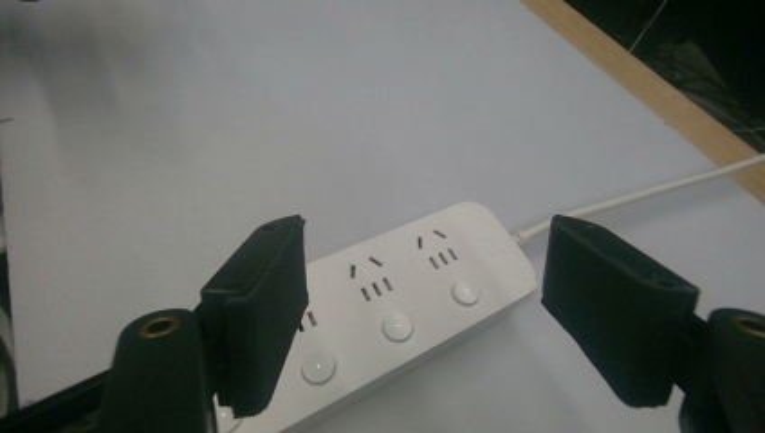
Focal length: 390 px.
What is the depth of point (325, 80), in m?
0.34
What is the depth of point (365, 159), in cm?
29.3
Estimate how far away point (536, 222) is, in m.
0.28
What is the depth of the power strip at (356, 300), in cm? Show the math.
Physical span ≈ 6.8 cm
Edges: (331, 254), (397, 372)
Span in the image = √((397 - 331)² + (372 - 254)²) = 135 px
Depth = focal length × physical span / span in the image = 390 × 6.8 / 135 = 19.6 cm
